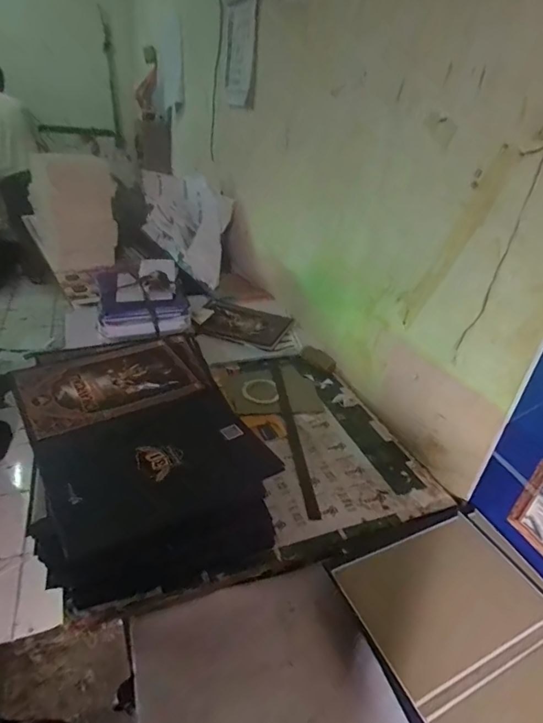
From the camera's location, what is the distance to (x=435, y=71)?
31.02 inches

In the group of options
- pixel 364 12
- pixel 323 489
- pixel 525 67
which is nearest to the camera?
pixel 525 67

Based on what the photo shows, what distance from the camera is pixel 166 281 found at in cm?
133.1

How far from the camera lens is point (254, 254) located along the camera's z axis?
5.685 feet

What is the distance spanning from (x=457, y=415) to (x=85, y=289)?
52.89 inches

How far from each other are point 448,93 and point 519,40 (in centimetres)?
13.9

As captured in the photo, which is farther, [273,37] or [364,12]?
[273,37]

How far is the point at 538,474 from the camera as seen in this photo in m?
0.703

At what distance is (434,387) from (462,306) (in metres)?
0.186

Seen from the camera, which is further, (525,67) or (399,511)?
(399,511)

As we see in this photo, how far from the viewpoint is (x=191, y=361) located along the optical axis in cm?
88.4

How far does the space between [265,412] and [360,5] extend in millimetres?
939

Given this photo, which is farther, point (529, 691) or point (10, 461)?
point (10, 461)

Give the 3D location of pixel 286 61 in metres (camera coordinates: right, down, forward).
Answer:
(0.045, -0.889, 1.296)

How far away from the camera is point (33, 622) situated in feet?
4.800

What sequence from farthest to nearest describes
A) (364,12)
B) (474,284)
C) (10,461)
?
(10,461) → (364,12) → (474,284)

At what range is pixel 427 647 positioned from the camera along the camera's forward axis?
2.034ft

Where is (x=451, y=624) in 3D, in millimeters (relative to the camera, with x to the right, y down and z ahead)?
(266, 388, 646)

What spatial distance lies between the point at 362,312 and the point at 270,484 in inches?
20.40

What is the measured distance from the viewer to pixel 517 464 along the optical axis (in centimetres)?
74.0

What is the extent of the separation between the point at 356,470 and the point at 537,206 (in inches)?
22.51

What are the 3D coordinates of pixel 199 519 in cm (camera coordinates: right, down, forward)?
(-10.9, 23.8, 66.0)

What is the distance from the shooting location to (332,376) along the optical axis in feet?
3.958
